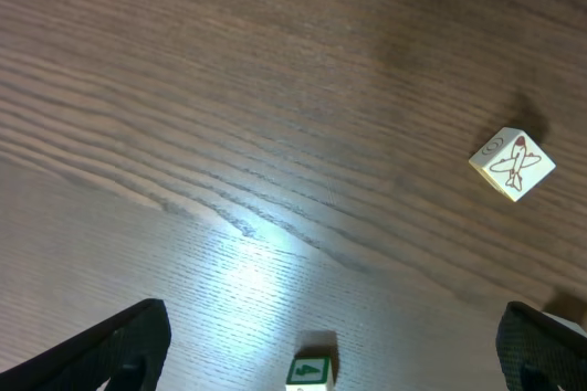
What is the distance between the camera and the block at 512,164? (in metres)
0.205m
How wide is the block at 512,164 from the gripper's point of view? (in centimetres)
3.7cm
